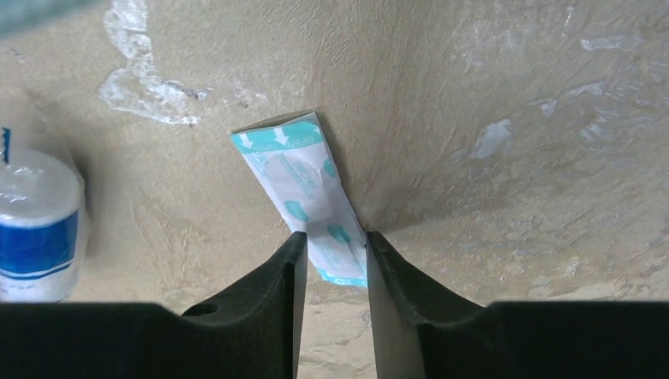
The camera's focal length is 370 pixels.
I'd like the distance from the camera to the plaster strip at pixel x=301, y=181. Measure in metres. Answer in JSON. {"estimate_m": 0.138}
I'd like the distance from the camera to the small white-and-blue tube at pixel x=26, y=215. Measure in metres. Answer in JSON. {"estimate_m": 0.122}
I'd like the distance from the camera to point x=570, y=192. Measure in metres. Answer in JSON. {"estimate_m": 0.129}
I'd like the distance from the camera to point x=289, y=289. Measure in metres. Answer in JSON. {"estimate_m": 0.092}
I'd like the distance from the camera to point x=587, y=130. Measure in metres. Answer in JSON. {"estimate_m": 0.112}
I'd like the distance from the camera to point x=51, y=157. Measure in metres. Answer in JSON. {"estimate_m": 0.129}
